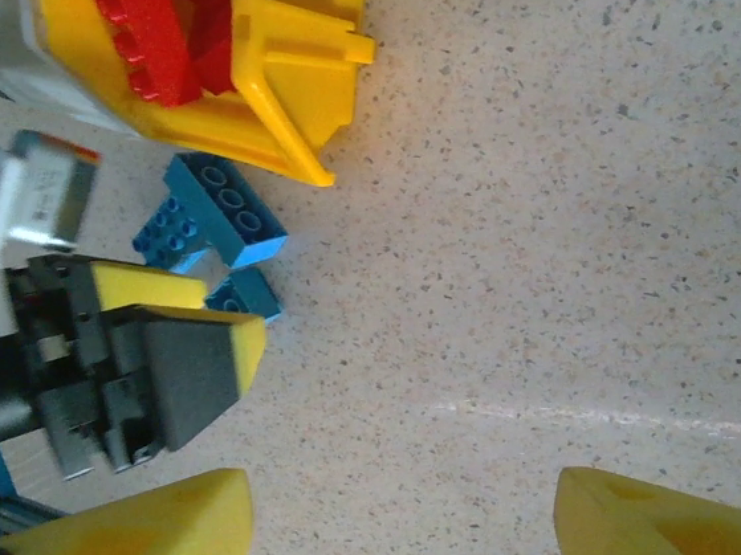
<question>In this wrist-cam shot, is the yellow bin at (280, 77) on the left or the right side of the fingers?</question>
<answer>left</answer>
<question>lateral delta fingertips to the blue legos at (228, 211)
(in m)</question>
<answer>left 0.088</answer>
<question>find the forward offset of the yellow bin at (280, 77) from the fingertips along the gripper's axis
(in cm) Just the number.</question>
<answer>13.0</answer>
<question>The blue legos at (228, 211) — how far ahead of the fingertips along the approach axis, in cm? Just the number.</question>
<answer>19.2</answer>
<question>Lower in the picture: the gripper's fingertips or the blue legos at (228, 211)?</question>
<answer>the gripper's fingertips</answer>
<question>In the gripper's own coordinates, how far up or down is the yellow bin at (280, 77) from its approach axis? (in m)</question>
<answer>up 0.062</answer>
